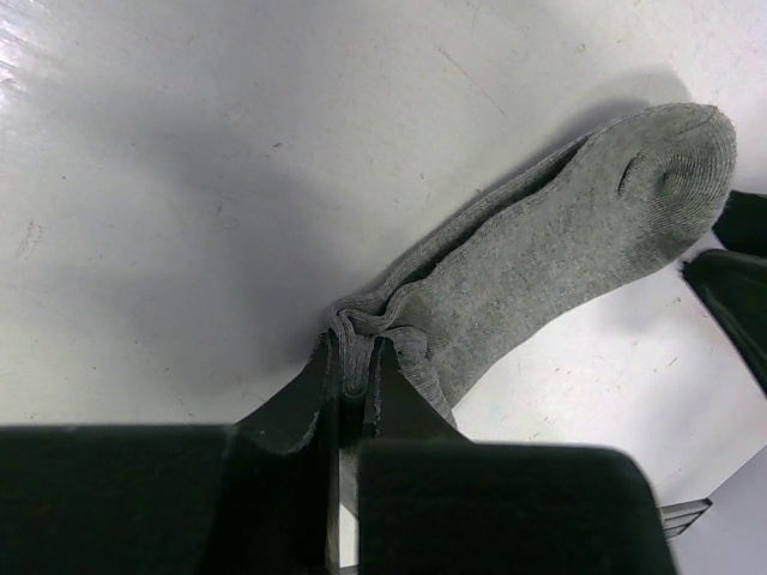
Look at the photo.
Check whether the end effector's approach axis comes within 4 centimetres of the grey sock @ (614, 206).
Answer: No.
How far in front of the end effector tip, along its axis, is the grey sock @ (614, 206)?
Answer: About 1.8 inches, forward only.
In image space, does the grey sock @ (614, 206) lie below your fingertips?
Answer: No.
